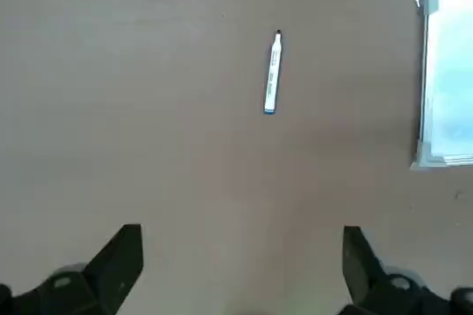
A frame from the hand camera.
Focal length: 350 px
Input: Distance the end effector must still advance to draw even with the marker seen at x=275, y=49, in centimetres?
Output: around 42.0 cm
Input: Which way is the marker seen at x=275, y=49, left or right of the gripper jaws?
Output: right
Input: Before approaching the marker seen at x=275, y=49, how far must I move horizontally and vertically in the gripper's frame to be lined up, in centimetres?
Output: 2.2 cm right; 11.4 cm up
